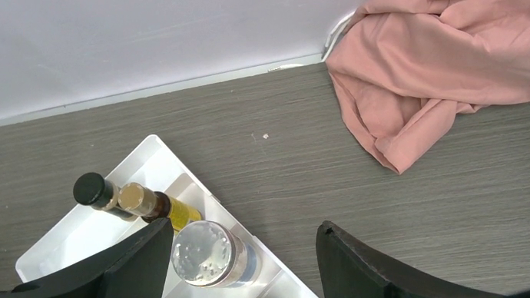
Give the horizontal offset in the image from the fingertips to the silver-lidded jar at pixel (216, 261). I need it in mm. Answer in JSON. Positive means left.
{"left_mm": 23}
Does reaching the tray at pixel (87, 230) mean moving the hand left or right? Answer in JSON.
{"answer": "left"}
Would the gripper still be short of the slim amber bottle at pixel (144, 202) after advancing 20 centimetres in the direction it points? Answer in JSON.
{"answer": false}
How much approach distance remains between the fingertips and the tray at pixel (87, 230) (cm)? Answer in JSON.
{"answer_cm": 18.4}
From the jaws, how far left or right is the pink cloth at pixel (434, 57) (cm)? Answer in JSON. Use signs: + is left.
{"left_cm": -21.2}
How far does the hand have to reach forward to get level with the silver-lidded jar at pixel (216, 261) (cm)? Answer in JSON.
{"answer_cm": 5.2}
